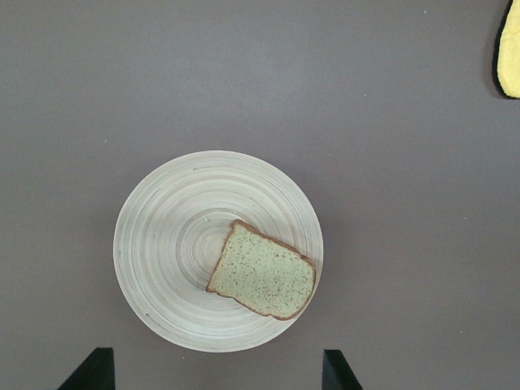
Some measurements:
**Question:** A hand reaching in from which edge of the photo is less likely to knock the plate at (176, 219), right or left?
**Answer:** right

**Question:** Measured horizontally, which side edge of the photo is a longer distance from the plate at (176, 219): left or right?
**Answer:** right

